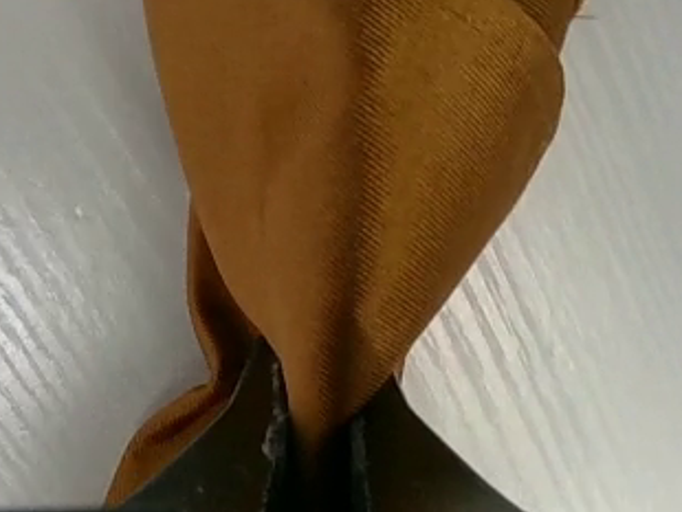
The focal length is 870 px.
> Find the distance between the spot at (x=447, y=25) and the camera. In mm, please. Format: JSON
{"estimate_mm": 101}
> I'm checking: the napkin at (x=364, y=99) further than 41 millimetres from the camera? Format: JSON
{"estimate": true}
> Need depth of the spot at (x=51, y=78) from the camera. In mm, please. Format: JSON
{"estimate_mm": 135}
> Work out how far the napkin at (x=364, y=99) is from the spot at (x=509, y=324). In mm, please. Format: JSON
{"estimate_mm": 74}
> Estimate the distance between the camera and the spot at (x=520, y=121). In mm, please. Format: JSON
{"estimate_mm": 108}
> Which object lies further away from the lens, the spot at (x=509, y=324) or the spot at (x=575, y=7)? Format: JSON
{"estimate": "spot at (x=509, y=324)"}
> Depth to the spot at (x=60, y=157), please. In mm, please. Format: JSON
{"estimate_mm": 138}
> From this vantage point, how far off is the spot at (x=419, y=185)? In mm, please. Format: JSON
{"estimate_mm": 104}
